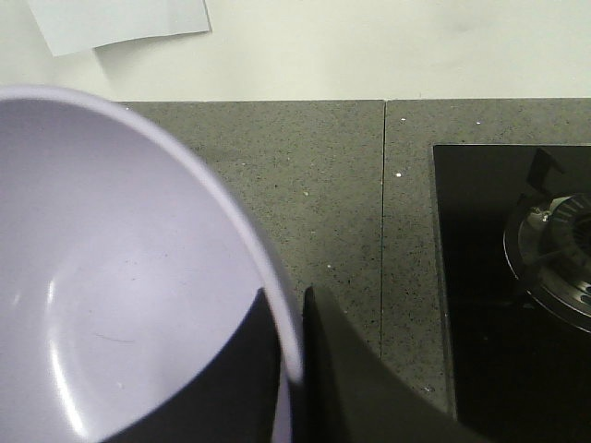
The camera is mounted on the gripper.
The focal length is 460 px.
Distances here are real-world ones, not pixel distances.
Measured point to point, the point at (213, 241) and the point at (126, 143) are 38 millimeters apart.
The distance from the camera to the point at (493, 273) is 442 millimeters.
The camera sees the point at (126, 143) at a depth of 126 millimeters.
Of the point at (34, 42) and the point at (61, 131), the camera is farther from the point at (34, 42).
The nearer to the camera, of the point at (367, 72) and the point at (213, 241), is the point at (213, 241).
The point at (321, 263) sits 477 millimeters from the camera.
